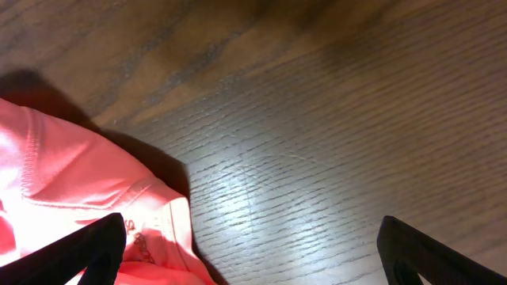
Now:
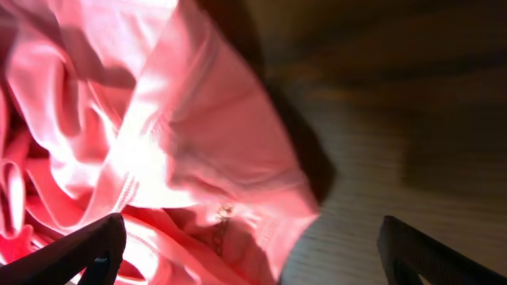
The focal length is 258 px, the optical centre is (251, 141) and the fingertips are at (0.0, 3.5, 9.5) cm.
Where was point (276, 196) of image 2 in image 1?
[135, 203]
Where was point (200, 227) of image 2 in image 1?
[128, 251]
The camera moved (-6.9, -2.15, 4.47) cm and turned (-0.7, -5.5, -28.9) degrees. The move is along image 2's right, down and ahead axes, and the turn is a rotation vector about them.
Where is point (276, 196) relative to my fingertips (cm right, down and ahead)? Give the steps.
In image 1: (135, 203)
Lens distortion: small
With the camera's turn undone = (135, 203) rotated by (0.7, 5.5, 28.9) degrees = (149, 142)
Disparity in x = 149 - 276 = -127 px
Pixels from centre = 149 - 251 = -102 px
Depth = (focal length * move right - pixels from centre * move ahead) / disparity = (258 * (-6.9) - (-102) * 4.47) / (-127) = (-1780.2 - (-455.94)) / (-127) = -1324.26 / (-127) = 10.4 cm
Right of the camera = (x - centre x) * depth / focal length = (276 - 251) * 10.4 / 258 = 1.0 cm
Down from the camera = (y - centre y) * depth / focal length = (196 - 141) * 10.4 / 258 = 2.2 cm
From the fingertips = (right, down, depth) - fingertips = (1.0, 2.2, 10.4) - (0.0, 3.5, 9.5) = (1.0, -1.3, 0.9) cm
Between the fingers? maybe
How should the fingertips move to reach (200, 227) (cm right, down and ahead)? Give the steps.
In image 1: (128, 251)
Lens distortion: small
With the camera's turn undone = (128, 251) rotated by (0.7, 5.5, 28.9) degrees = (122, 179)
Disparity in x = 122 - 200 = -78 px
Pixels from centre = 122 - 251 = -129 px
Depth = (focal length * move right - pixels from centre * move ahead) / disparity = (258 * (-6.9) - (-129) * 4.47) / (-78) = (-1780.2 - (-576.63)) / (-78) = -1203.57 / (-78) = 15.4 cm
Right of the camera = (x - centre x) * depth / focal length = (200 - 251) * 15.4 / 258 = -3.0 cm
Down from the camera = (y - centre y) * depth / focal length = (227 - 141) * 15.4 / 258 = 5.1 cm
From the fingertips = (right, down, depth) - fingertips = (-3.0, 5.1, 15.4) - (0.0, 3.5, 9.5) = (-3.0, 1.6, 5.9) cm
Between the fingers? no
